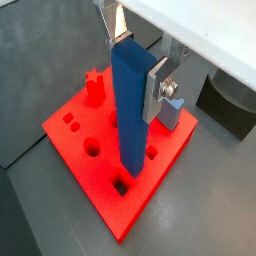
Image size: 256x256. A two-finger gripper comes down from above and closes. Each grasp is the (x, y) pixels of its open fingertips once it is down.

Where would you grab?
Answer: [[82, 93], [109, 86]]

